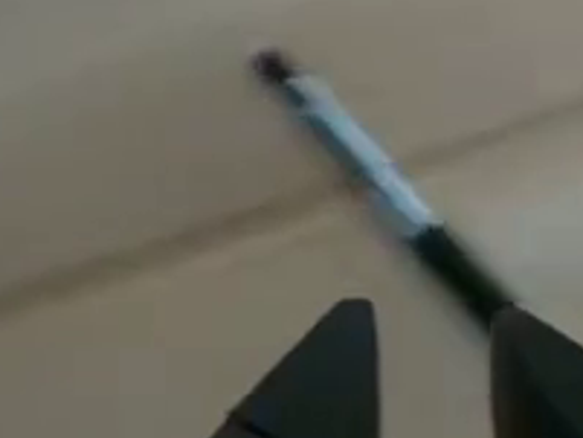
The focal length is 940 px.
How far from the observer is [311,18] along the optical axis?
149mm

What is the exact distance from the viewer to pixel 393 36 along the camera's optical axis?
5.86 inches

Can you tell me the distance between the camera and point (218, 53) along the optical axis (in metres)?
0.149

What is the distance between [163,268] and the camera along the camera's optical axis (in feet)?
0.487

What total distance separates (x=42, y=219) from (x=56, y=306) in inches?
0.54

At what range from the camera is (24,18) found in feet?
0.486

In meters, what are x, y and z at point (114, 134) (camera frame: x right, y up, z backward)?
(-0.027, 0.013, -0.148)

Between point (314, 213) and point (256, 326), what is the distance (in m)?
0.020

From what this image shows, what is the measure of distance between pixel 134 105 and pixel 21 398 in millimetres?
48

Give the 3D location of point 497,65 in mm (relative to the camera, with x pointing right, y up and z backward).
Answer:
(33, 25, -149)

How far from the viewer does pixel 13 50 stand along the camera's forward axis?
0.148 m

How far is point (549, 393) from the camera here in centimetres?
8.0

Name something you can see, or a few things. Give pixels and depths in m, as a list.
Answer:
- silver-and-black brush (364, 166): 0.149 m

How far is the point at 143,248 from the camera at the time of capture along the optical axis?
0.149 meters

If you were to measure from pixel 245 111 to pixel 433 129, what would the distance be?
0.030 meters
